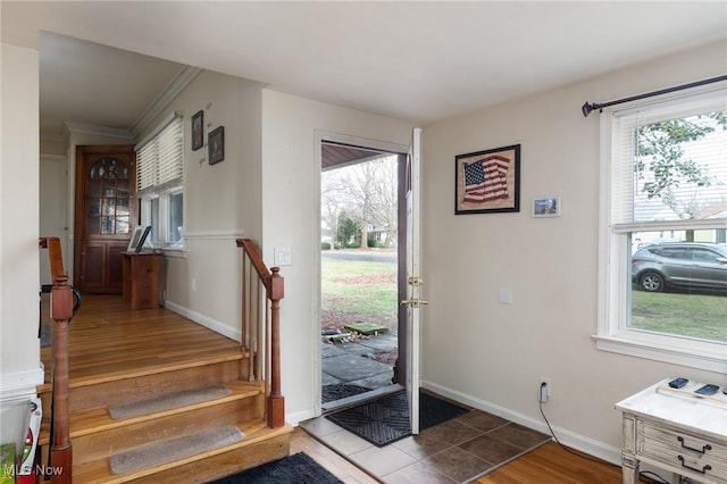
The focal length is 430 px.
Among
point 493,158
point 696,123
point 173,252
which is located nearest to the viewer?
point 696,123

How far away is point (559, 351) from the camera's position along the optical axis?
9.53 ft

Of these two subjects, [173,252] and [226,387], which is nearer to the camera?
[226,387]

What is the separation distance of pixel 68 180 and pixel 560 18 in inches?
269

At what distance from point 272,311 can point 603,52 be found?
7.89ft

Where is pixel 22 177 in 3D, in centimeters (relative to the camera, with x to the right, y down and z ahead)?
(-174, -33, 221)

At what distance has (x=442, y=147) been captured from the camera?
12.3 ft

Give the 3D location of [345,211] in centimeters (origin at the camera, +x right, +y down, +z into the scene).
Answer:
(-33, -57, 819)

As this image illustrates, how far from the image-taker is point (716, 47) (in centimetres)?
223

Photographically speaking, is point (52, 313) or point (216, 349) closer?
point (52, 313)

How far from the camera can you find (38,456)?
2104 millimetres

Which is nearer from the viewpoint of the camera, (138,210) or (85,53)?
(85,53)

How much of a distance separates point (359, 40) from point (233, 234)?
1.88 metres

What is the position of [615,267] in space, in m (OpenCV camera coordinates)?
(1.54, 0.16, 2.66)

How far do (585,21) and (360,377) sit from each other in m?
3.34

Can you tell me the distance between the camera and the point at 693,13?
6.39 feet

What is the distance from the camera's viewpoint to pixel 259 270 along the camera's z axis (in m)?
2.79

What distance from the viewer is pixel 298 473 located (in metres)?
2.45

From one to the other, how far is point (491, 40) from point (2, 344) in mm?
2898

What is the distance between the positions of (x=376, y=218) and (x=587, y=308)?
216 inches

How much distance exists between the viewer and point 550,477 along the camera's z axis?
2447mm

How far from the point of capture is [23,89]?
2211 mm

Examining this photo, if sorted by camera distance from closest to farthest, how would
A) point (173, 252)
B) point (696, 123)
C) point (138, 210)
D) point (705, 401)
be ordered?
point (705, 401) → point (696, 123) → point (173, 252) → point (138, 210)
